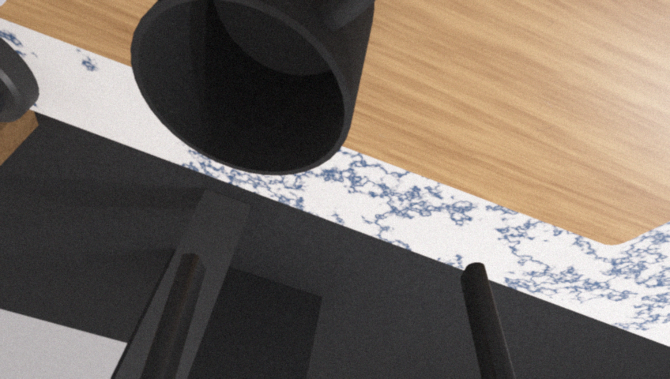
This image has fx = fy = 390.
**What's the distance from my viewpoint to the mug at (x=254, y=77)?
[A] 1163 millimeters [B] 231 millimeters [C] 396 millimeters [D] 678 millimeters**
B

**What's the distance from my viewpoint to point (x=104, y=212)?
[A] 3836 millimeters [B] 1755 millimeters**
B

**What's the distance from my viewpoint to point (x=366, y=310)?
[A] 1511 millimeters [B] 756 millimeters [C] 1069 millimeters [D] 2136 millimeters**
D

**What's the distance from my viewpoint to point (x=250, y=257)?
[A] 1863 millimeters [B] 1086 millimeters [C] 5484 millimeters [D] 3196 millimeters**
A

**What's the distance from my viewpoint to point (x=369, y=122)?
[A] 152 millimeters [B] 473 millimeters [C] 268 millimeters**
C

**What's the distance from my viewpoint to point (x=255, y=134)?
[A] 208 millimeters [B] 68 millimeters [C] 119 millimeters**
A

